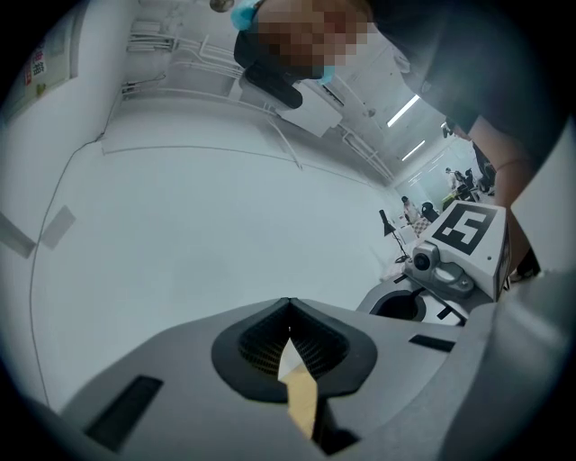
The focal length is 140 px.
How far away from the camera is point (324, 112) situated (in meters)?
1.60

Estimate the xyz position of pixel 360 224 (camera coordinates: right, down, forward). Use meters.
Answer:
(0.880, -0.090, 1.531)

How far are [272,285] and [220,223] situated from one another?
0.40m

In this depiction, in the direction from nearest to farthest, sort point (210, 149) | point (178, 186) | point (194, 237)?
point (194, 237) < point (178, 186) < point (210, 149)

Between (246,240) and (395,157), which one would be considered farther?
(395,157)

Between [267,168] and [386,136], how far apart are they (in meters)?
4.70

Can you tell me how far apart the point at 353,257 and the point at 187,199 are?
1.26 metres

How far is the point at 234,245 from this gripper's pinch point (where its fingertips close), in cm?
58.7

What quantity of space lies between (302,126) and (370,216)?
171.3 cm

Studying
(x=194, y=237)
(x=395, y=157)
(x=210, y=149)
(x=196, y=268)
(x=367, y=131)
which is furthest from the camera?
(x=395, y=157)

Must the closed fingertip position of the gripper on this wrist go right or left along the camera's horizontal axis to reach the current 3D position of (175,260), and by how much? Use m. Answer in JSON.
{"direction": "left", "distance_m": 0.464}

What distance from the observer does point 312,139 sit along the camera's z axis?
96.12 inches

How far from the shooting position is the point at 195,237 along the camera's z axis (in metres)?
0.55

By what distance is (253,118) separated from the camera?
1.50 m

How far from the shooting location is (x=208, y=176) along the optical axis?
29.20 inches

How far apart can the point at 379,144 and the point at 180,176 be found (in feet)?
17.52

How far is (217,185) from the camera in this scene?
0.74 meters

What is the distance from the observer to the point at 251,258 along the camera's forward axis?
25.38 inches

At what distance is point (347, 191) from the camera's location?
1.86 meters

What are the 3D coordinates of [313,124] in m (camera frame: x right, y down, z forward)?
(0.400, -1.655, 1.759)

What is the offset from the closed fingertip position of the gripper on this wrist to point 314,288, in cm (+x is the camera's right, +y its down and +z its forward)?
(14.7, 27.3, 63.4)

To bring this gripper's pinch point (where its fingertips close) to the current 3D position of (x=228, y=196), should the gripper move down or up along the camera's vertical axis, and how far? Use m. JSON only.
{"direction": "up", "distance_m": 0.261}

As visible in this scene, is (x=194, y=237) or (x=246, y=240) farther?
(x=246, y=240)

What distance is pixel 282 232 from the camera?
2.717 feet

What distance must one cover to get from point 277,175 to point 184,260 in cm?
94.1

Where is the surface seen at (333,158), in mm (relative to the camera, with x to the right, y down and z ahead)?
(897, -1435, 2407)

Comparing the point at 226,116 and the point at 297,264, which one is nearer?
the point at 297,264
